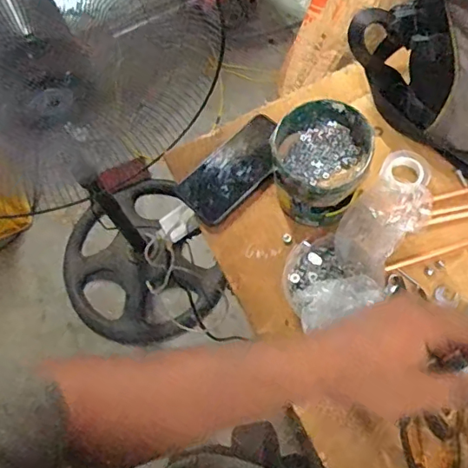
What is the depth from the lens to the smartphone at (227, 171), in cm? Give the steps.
Edge pixels: (184, 204), (276, 123)
Physical size parallel to the image plane ~ 16.6 cm
Size in pixels = sqrt((276 - 184)**2 + (204 - 123)**2) = 123 px
Focal length ~ 500 px
Distance from the camera = focal length * physical size / size in pixels = 500 * 16.6 / 123 = 67.5 cm
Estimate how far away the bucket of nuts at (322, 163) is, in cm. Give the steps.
Edge pixels: (322, 99), (322, 226)
Physical size parallel to the image plane ~ 15.6 cm
Size in pixels = 226 - 99 = 127 px
Distance from the camera = focal length * physical size / size in pixels = 500 * 15.6 / 127 = 61.4 cm
